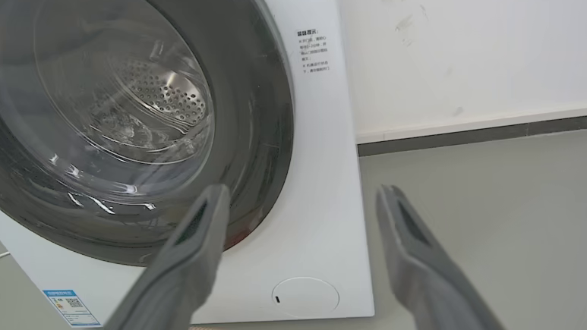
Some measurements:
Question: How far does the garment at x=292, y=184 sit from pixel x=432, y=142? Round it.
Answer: I can't tell, because I don't see any garment.

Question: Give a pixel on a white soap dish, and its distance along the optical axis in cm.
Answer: This photo doesn't show any white soap dish.

Question: How far away does the door at x=259, y=95 sit from the point where this was shot? Round it.
Answer: ~39 cm

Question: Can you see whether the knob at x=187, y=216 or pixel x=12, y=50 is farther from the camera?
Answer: There isn't a knob in this view.

